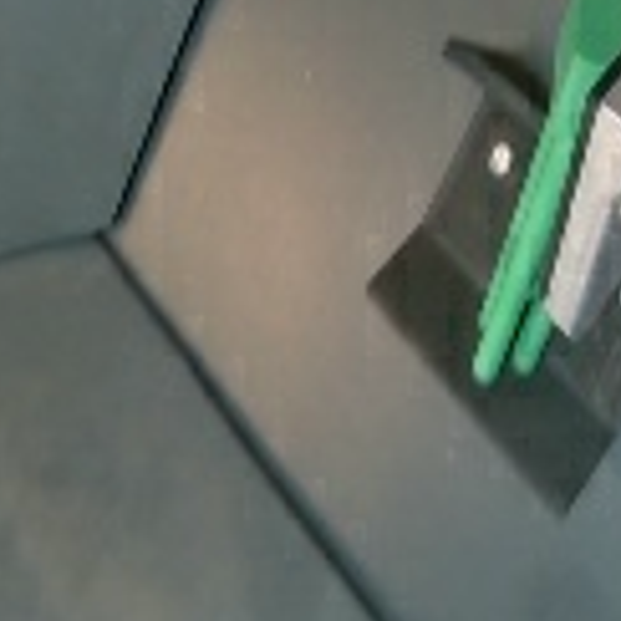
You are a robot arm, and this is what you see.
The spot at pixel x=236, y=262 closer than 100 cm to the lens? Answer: yes
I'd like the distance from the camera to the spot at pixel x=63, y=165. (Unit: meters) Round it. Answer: Approximately 0.50 m.
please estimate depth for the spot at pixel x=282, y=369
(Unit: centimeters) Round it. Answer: 46 cm, roughly.
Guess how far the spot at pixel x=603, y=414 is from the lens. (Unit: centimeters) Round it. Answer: Around 36 cm.
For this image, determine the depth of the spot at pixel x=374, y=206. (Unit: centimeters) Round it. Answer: Its depth is about 42 cm.
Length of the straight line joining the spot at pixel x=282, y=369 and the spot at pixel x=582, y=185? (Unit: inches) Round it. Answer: Around 14 in, point to point.
